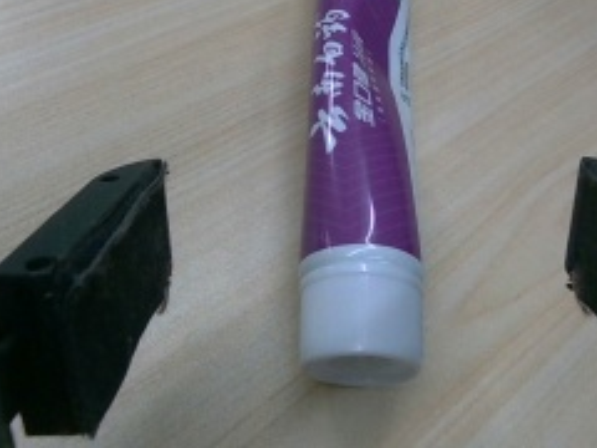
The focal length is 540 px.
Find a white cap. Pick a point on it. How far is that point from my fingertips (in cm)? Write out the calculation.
Where the fingertips would meet: at (374, 185), depth ≈ 11.4 cm
White cap: at (359, 280), depth ≈ 11.7 cm
Forward = object depth - fingertip depth = 11.7 - 11.4 = 0.3 cm
Right of the fingertips ≈ -0.3 cm
Down from the fingertips ≈ 2.1 cm
Total distance = √(forward² + right² + down²) = √(0.3² + (-0.3)² + 2.1²) = 2.1 cm
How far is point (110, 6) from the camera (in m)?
0.186
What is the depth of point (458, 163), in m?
0.175
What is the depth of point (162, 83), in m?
0.171
